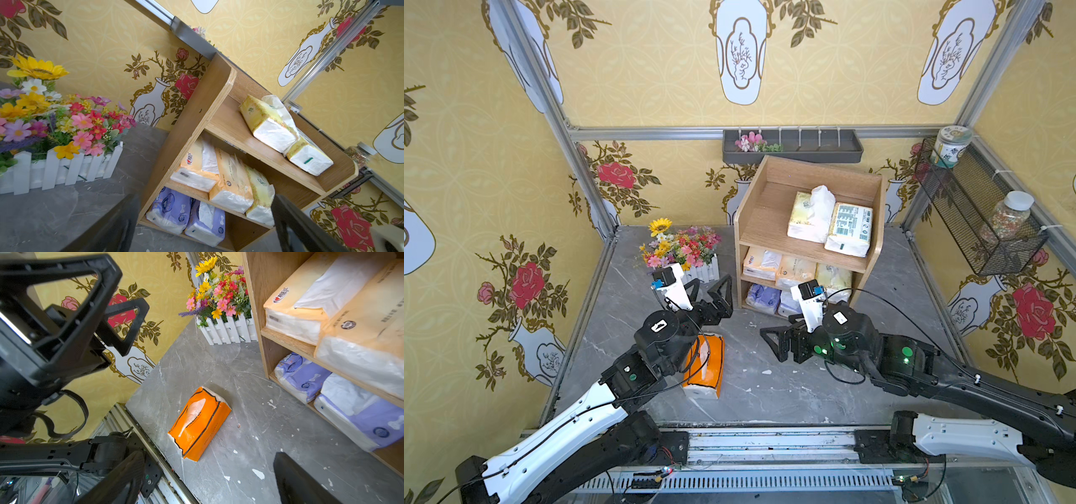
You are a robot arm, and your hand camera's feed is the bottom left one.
[request] From the jaws, how far left or right is the orange pack near (199, 422)?
[reply] 1.9 centimeters left
[request] Quick check: fingertips to the orange pack near (199, 422), along the approach axis, how far?
[reply] about 19.1 centimeters
